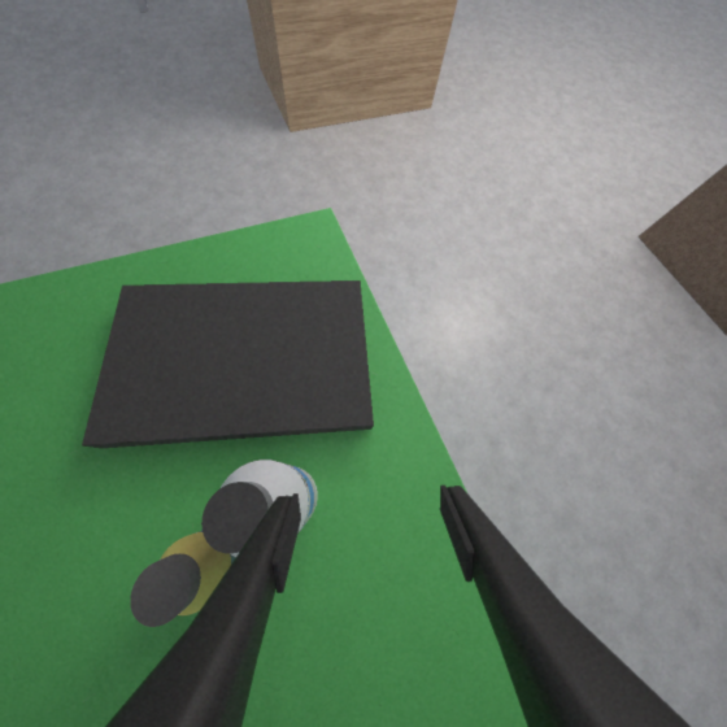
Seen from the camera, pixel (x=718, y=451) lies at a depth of 106.5 centimetres.
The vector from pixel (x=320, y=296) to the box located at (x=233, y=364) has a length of 11.6 centimetres.
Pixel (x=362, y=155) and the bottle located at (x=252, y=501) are 176.2 centimetres apart.
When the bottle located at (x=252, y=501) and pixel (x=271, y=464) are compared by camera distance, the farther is pixel (x=271, y=464).
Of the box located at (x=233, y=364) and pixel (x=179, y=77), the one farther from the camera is pixel (x=179, y=77).
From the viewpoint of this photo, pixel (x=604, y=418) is 107.8 centimetres away.
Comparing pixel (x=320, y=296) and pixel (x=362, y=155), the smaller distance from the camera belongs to pixel (x=320, y=296).
